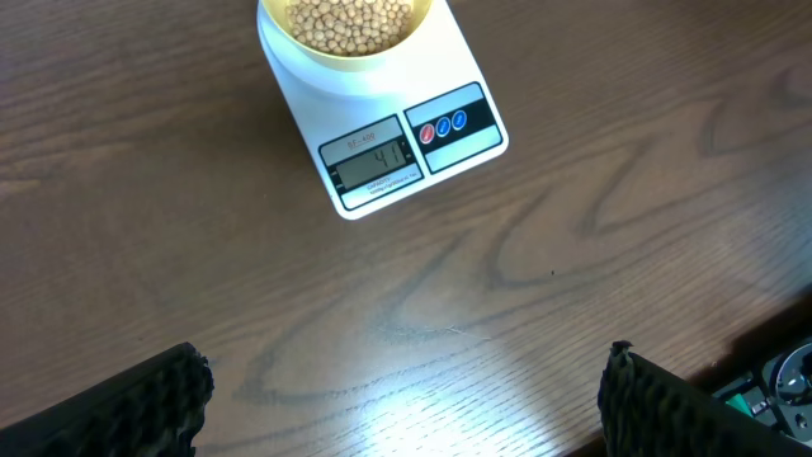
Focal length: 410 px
Before grasping the bowl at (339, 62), what lateral and vertical alignment move is needed? Tell me briefly. 0.046 metres to the left and 0.051 metres up.
Is the display located on the left relative to the gripper in this image? Return a boolean. true
If I'm looking through this camera, how far away is the bowl? Tell me briefly. Roughly 0.269 metres.
In the direction the fingers point, how far is the display ahead of the jaws? Tell me briefly. The display: 0.242 metres.
how far is the scale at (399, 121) off the gripper line vertically in the hand cam
Tell me briefly. A correction of 0.006 metres up.
